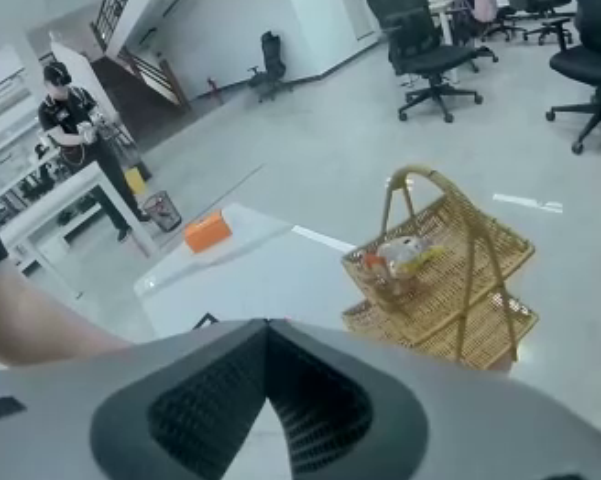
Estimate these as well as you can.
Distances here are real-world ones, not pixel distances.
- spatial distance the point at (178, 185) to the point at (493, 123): 2.84 metres
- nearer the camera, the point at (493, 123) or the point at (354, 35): the point at (493, 123)
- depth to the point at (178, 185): 2.67 metres
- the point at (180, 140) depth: 3.67 metres
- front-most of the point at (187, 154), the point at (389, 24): the point at (389, 24)
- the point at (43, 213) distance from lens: 1.09 metres
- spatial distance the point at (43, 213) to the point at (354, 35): 5.60 metres
